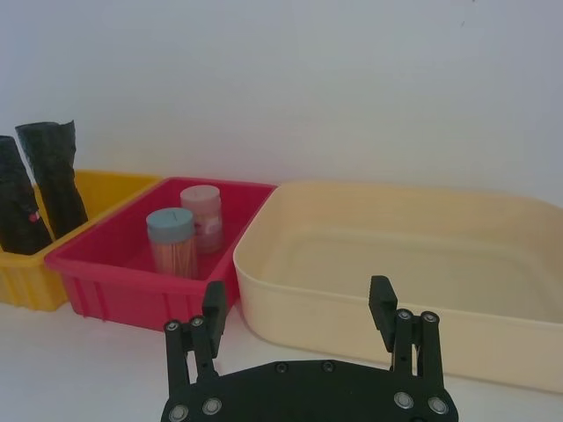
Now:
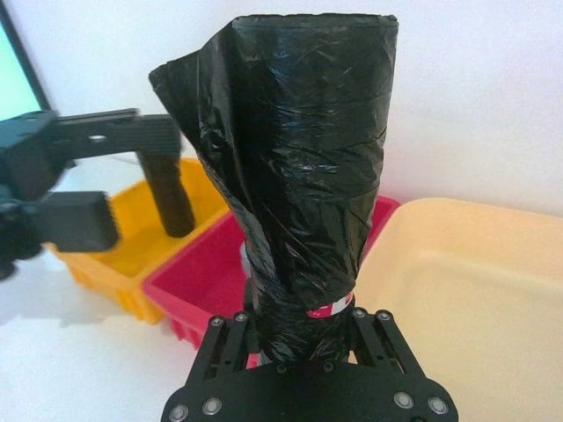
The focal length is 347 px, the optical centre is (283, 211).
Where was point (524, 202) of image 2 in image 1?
[351, 178]
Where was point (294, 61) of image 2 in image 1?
moved
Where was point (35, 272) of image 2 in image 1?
out of view
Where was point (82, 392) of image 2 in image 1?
out of view
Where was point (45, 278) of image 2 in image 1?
out of view
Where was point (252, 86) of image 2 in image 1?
moved
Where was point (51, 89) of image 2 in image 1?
out of view
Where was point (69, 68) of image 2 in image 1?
out of view
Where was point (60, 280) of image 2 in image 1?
out of view
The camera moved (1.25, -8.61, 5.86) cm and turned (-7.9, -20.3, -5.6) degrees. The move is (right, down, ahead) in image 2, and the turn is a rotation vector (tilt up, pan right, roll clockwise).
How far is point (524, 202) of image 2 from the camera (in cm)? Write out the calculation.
Same point in image 1: (351, 178)
Lens distortion: small
Corrected for the turn = (351, 178) rotated by (7.9, 20.3, 5.6) degrees = (505, 134)
Parallax in y = 134 − 202 = -68 px
Pixels from centre = 134 − 211 = -77 px
Depth = (focal length × move down − pixels from centre × move ahead) ÷ parallax = (347 × (-8.61) − (-77) × 5.86) ÷ (-68) = (-2987.67 − (-451.22)) ÷ (-68) = -2536.45 ÷ (-68) = 37.3 cm
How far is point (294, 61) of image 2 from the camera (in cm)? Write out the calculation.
Same point in image 1: it moved, so can't triangulate
Depth ≈ 7.8 cm
